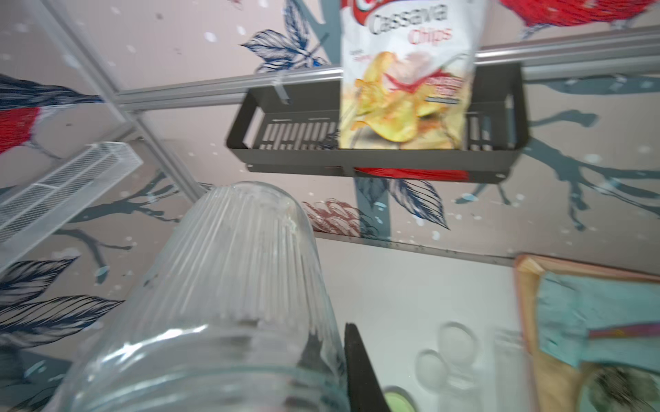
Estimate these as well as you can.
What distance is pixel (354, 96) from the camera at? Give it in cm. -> 33 cm
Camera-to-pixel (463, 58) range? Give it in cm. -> 25 cm
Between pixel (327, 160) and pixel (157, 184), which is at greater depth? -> pixel (157, 184)
